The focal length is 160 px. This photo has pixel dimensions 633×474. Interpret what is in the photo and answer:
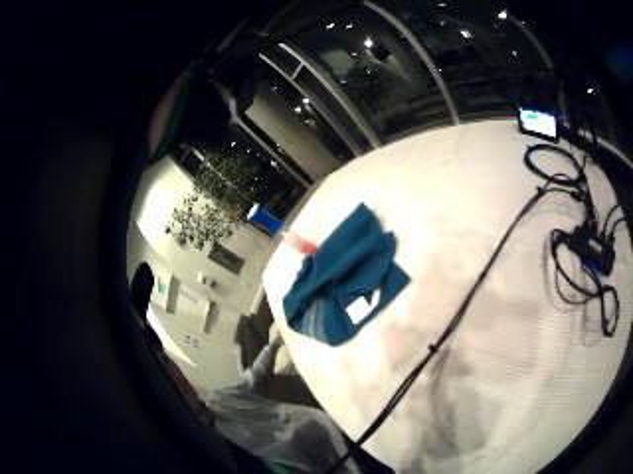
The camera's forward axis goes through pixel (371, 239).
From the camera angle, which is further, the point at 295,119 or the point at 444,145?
the point at 295,119

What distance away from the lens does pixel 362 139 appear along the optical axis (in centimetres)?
190.0

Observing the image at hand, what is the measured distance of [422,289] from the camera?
24.0 cm

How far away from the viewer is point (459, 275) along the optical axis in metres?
0.216

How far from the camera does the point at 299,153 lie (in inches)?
70.96

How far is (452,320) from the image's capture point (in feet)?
0.594

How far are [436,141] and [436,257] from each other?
44.7 cm

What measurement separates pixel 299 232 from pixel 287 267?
223 millimetres

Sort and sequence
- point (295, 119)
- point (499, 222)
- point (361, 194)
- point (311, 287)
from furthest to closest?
point (295, 119) > point (361, 194) > point (311, 287) > point (499, 222)

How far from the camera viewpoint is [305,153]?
1846 mm

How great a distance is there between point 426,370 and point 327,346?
0.196 meters

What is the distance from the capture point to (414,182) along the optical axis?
40.5 cm

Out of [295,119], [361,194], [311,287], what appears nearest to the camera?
[311,287]

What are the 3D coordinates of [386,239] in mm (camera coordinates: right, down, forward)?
(31, 2, 324)

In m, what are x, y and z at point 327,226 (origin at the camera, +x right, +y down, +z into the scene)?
(-0.156, -0.046, 0.562)

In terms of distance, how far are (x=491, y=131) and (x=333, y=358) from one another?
0.715 m

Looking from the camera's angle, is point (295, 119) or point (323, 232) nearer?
point (323, 232)

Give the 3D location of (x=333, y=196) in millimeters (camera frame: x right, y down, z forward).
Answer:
(-177, -198, 725)

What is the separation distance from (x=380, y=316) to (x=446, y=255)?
0.148 meters

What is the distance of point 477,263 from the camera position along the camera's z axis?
0.208m

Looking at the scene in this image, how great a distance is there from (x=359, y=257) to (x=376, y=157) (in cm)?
56.8

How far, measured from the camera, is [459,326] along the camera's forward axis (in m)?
0.177

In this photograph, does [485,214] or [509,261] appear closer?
[509,261]
